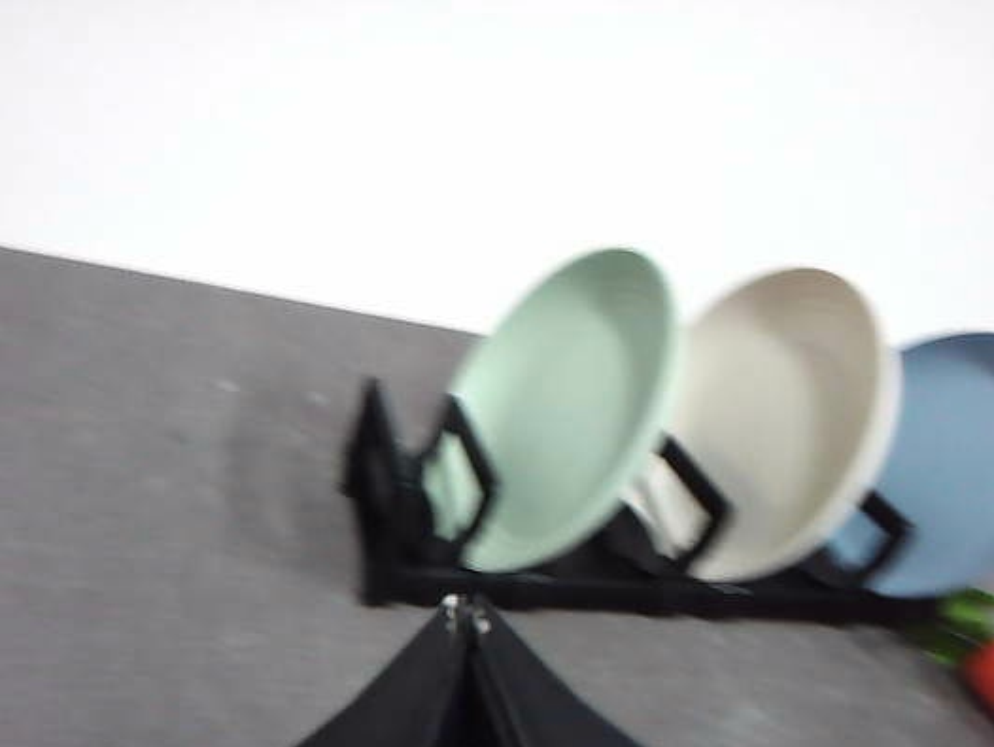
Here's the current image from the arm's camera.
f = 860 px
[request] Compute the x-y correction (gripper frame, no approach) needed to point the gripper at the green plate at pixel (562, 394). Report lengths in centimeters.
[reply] You'd move 5.7 cm to the right and 7.4 cm down.
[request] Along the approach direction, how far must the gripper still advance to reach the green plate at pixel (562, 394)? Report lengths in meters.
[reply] Looks like 0.375 m.
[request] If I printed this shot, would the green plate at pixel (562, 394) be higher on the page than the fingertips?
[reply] Yes.
